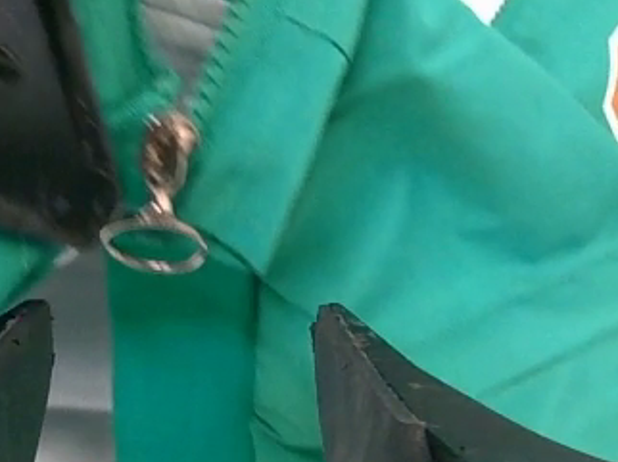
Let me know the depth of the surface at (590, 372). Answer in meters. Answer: 0.226 m
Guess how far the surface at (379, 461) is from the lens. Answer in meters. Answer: 0.097 m
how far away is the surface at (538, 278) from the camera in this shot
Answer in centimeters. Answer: 23.3 cm
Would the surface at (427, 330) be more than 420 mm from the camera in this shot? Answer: no
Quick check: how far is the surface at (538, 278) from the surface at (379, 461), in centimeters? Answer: 14.9 cm
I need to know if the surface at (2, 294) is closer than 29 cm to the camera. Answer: yes
